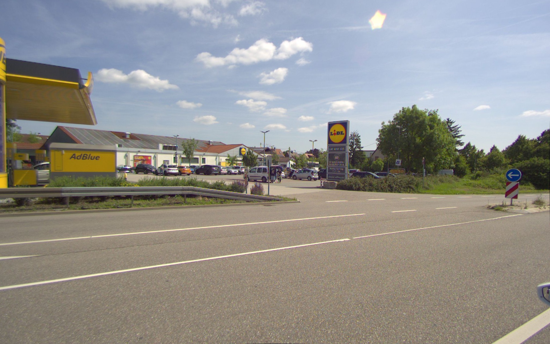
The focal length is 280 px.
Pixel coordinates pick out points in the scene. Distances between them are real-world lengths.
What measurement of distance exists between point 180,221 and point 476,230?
8.23m

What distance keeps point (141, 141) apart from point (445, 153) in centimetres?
6065

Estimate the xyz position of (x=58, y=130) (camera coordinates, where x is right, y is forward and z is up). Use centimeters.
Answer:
(-4576, 5914, 882)

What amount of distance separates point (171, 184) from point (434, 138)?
26.2 m

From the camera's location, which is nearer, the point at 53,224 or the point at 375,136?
the point at 53,224

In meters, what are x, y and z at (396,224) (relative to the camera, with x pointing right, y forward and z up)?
(3.51, 8.26, -1.42)

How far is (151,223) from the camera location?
776 cm

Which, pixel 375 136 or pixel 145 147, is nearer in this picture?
pixel 375 136

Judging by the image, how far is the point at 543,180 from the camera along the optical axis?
1565 inches

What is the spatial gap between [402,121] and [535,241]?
84.0 ft

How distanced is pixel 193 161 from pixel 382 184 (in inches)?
1969

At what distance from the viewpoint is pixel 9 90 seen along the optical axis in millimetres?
15183

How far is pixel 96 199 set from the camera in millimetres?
10776

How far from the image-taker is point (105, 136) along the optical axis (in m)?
61.4

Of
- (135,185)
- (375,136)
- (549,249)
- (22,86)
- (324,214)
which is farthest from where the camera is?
(375,136)

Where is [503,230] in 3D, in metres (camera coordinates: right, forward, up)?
(6.14, 7.65, -1.47)

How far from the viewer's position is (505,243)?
20.2 ft

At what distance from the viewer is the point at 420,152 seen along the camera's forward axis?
29444mm

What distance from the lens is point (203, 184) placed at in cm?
1425

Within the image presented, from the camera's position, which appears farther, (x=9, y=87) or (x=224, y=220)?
(x=9, y=87)

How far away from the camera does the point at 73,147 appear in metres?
16.5

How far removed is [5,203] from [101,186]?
2.93 meters

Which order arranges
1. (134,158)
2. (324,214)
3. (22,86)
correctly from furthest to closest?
(134,158) → (22,86) → (324,214)
